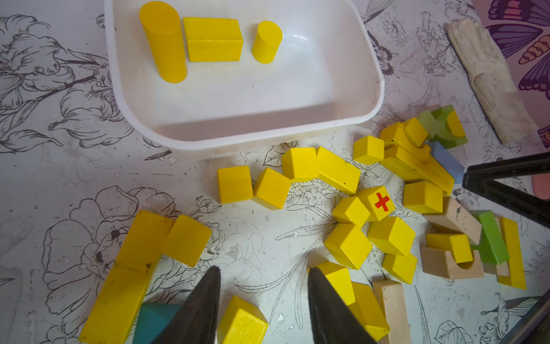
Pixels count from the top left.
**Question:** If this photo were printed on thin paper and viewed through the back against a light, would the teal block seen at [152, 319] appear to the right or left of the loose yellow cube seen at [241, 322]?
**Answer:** Right

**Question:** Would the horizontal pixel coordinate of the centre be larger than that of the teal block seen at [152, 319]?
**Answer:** Yes

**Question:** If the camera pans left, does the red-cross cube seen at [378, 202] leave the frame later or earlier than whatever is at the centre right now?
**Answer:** Earlier

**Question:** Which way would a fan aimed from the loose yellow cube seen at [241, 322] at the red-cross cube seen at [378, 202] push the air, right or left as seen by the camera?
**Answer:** Right

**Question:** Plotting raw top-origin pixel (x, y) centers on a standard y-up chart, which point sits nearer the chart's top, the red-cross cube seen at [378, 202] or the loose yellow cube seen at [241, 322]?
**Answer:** The loose yellow cube

